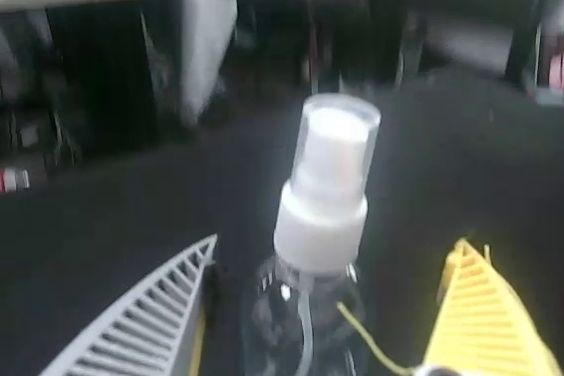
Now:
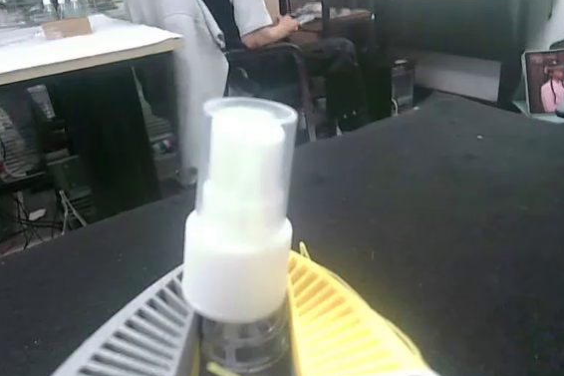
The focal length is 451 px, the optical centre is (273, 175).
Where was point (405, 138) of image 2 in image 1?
[418, 109]
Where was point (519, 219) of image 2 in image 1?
[523, 205]
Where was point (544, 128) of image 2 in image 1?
[555, 115]
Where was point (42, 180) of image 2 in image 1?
[36, 105]
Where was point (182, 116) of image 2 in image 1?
[185, 56]
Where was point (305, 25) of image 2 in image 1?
out of view
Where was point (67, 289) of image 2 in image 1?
[73, 224]
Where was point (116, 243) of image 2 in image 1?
[123, 184]
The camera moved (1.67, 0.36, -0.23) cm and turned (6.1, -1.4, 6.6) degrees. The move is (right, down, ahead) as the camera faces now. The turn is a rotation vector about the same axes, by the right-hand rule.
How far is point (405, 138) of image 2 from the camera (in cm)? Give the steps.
Same point in image 1: (418, 109)
Lens distortion: small
Without the rotation = (418, 109) rotated by (-6.1, 1.4, -6.6) degrees = (423, 140)
Disparity in x = 423 - 405 = 18 px
Pixels from centre = 423 - 273 = 150 px
Depth = (focal length * move right - pixels from centre * move ahead) / disparity = (451 * 1.67 - 150 * (-0.23)) / 18 = (753.17 - (-34.5)) / 18 = 787.67 / 18 = 43.8 cm
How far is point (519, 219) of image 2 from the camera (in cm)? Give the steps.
Same point in image 1: (523, 205)
Lens distortion: small
Without the rotation = (523, 205) rotated by (-6.1, 1.4, -6.6) degrees = (545, 224)
Disparity in x = 545 - 519 = 26 px
Pixels from centre = 545 - 273 = 272 px
Depth = (focal length * move right - pixels from centre * move ahead) / disparity = (451 * 1.67 - 272 * (-0.23)) / 26 = (753.17 - (-62.56)) / 26 = 815.73 / 26 = 31.4 cm
